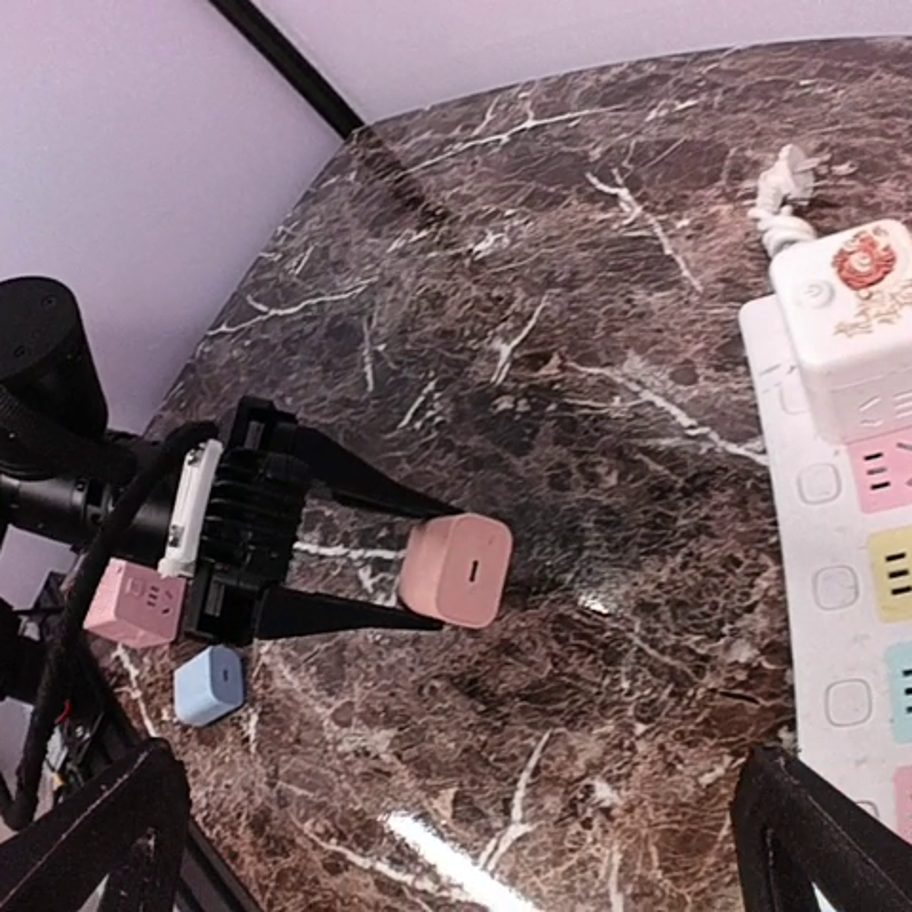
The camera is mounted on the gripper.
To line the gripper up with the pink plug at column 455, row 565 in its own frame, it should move 3 mm left and 53 mm down.
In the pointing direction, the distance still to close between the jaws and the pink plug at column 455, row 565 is 139 mm.
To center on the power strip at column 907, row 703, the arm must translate right.
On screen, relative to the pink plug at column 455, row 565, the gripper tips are lower.
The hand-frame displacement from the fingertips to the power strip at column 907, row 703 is 145 mm right, 58 mm down and 55 mm forward.
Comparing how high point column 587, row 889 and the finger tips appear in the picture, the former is lower.
